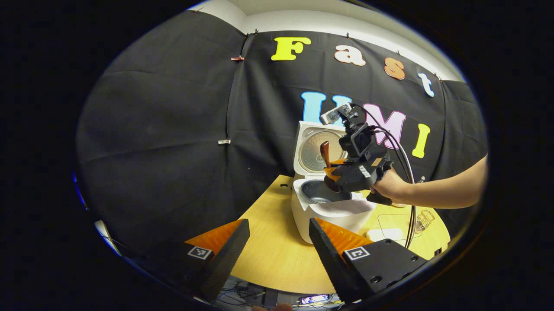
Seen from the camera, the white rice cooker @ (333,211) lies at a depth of 31.9 centimeters.
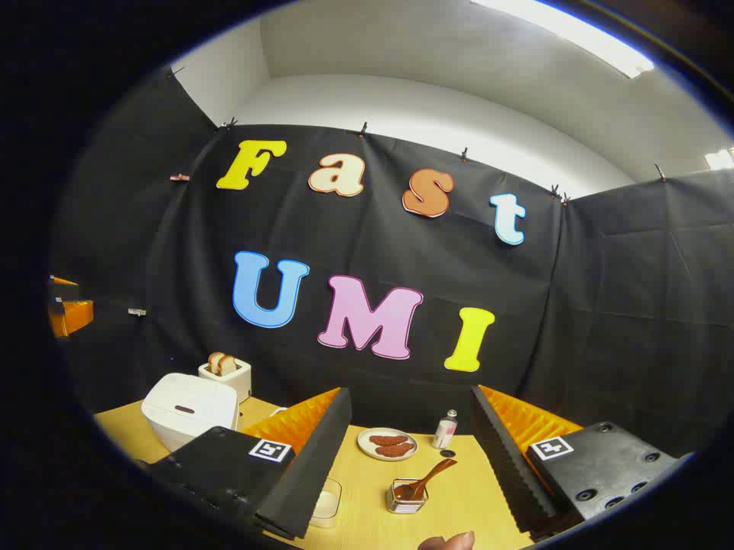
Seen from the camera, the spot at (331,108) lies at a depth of 112.8 centimeters.
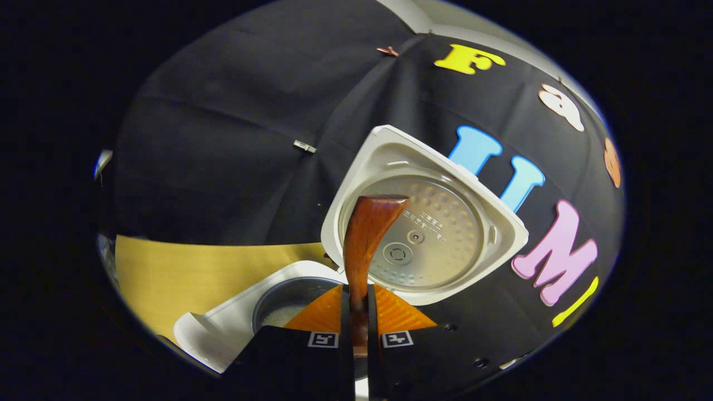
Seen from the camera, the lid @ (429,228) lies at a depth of 20.2 centimeters.
